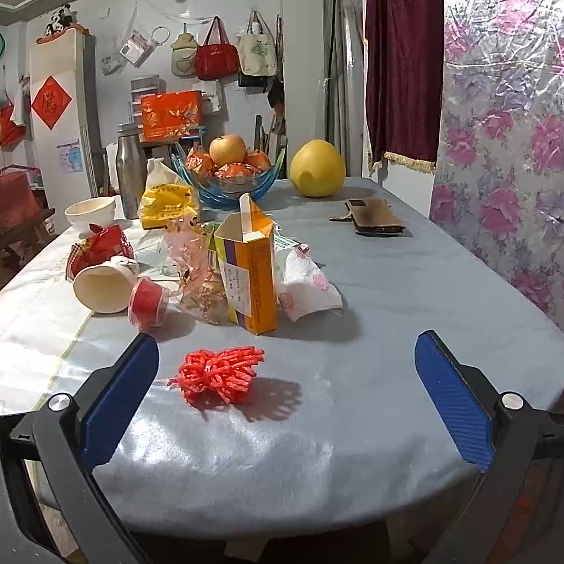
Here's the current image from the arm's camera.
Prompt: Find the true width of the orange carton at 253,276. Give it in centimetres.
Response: 5.1

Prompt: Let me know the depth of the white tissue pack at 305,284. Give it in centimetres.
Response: 34.1

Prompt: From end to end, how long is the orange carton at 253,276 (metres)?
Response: 0.136

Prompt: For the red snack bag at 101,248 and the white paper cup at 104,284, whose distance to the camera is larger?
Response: red snack bag

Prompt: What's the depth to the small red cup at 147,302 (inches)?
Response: 11.8

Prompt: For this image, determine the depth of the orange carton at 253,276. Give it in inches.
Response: 11.2

